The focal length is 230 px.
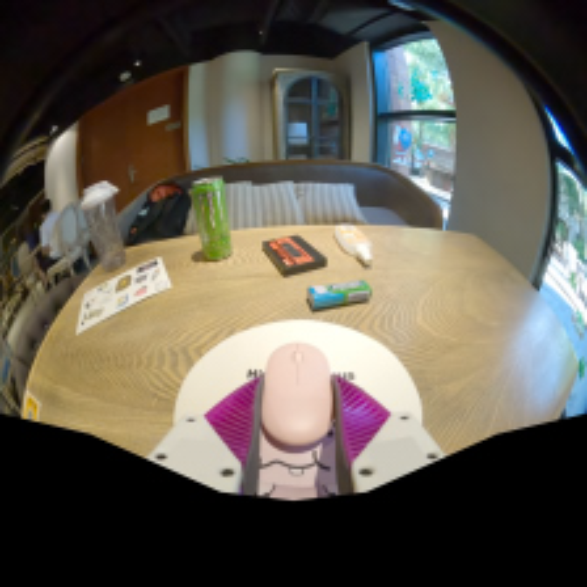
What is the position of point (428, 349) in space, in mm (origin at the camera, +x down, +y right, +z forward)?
(67, 158, 230)

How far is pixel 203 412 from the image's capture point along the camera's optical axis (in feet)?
0.582

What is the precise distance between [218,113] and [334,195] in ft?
7.034

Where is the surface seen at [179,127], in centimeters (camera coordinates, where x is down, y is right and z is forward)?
(-210.5, -145.2, 202.8)

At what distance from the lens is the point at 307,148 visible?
7.143 feet

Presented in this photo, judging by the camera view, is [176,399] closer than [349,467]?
No

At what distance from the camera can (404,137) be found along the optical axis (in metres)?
1.510

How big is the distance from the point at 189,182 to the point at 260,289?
1.362 meters

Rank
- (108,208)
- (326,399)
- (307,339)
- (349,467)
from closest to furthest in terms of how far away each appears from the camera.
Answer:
(349,467)
(326,399)
(307,339)
(108,208)

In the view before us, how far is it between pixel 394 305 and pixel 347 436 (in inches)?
9.79

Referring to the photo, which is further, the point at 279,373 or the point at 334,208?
the point at 334,208

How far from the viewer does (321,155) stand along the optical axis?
233.0cm

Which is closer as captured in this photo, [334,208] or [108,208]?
[108,208]

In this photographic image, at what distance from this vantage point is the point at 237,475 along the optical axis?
5.9 cm

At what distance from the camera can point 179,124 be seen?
2.004 meters

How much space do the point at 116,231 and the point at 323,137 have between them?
2586 millimetres

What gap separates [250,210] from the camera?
1089 mm

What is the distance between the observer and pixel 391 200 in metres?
1.273

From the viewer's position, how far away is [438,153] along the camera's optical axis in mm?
1204

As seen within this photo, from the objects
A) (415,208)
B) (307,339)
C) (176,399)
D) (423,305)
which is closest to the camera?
(176,399)

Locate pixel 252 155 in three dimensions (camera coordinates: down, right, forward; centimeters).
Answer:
(-167.1, -50.0, 240.5)

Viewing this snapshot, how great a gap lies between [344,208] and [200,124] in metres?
2.329

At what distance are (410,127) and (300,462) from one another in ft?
7.355
